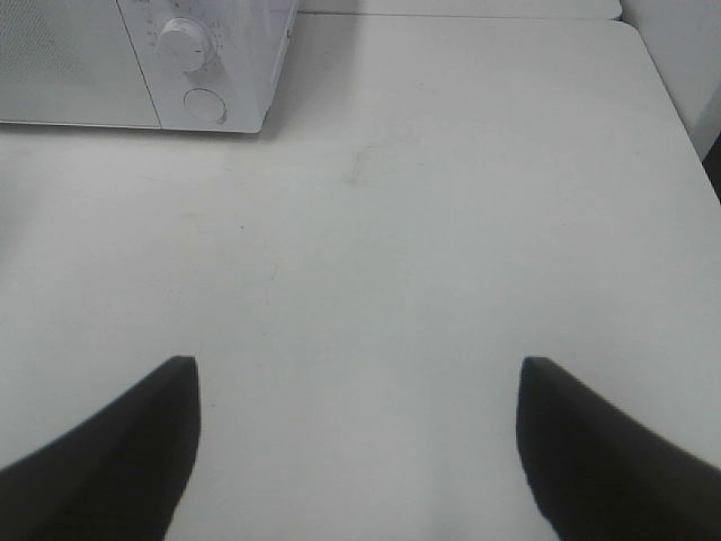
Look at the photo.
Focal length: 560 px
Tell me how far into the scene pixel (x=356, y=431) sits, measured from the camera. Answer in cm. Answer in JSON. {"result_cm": 33.8}
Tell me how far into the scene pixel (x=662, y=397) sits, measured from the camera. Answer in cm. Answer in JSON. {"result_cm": 34.6}
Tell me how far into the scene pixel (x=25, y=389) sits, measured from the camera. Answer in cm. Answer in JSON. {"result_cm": 37.2}
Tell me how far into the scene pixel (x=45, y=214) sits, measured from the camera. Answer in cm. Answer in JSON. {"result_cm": 46.8}
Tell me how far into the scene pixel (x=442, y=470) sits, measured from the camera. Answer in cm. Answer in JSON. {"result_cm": 32.0}
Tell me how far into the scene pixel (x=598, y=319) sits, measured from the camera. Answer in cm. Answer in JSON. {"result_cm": 38.4}
